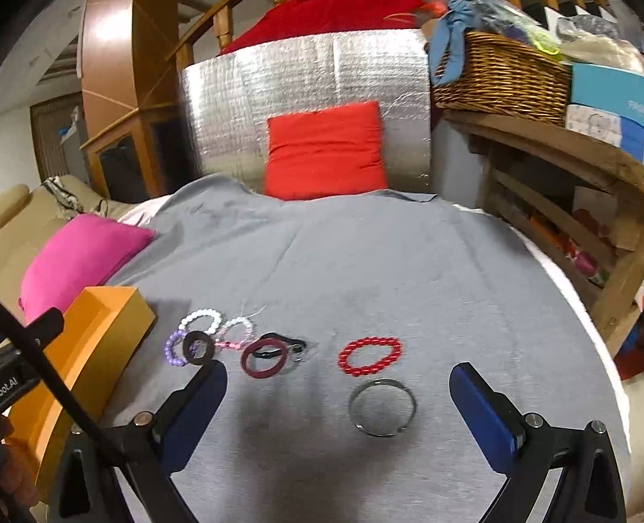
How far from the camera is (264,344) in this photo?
0.993ft

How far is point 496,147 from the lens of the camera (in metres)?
0.775

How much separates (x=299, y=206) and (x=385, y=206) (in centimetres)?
22.1

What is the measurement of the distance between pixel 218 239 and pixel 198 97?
2.497ft

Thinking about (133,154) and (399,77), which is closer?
(399,77)

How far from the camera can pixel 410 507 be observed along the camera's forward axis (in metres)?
0.137

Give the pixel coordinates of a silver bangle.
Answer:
(382, 407)

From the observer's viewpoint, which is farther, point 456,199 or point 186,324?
point 456,199

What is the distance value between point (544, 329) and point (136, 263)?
2.566ft

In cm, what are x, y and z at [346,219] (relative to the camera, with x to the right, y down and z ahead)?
(5.3, -9.1, 58.1)

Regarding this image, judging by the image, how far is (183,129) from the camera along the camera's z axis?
96.8 cm

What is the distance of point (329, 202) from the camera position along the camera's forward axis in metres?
0.684

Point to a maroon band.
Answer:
(262, 359)

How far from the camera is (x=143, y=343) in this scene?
33.5cm

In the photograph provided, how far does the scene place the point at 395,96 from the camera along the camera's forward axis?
31.71 inches

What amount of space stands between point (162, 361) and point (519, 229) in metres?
1.058

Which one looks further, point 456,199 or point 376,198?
point 456,199

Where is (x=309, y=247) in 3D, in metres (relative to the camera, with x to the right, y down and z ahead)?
(-0.024, -0.026, 0.494)

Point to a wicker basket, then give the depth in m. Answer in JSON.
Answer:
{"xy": [498, 81], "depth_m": 0.402}

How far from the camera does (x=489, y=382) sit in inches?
8.73
